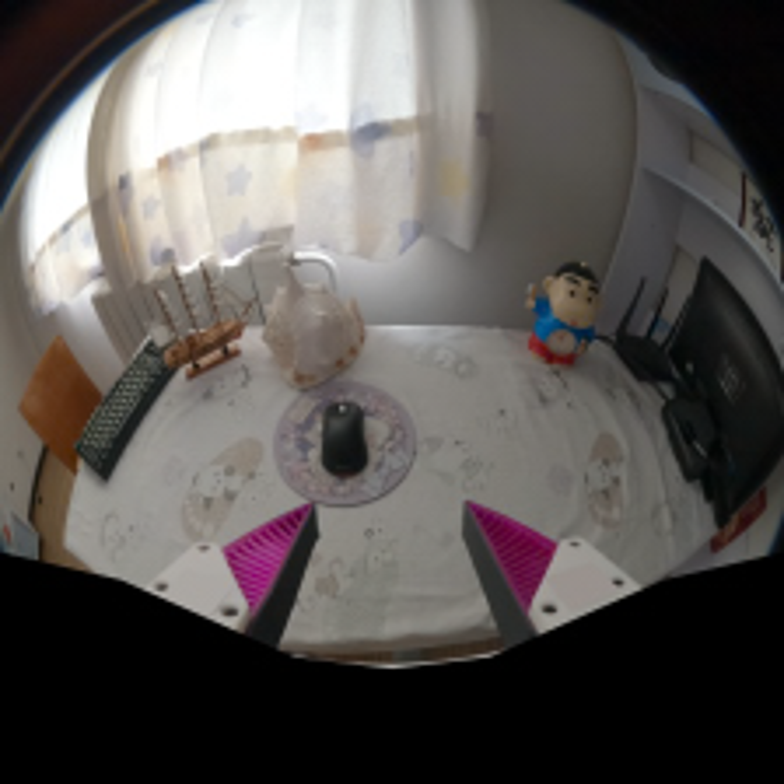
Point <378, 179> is 29.7 cm above the table.
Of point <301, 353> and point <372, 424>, point <301, 353> is higher.
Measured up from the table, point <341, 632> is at 0.0 cm.
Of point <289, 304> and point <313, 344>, point <289, 304> is higher.
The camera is 40.8 cm above the table.
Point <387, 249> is 13.5 cm above the table.
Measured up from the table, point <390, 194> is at 26.3 cm.
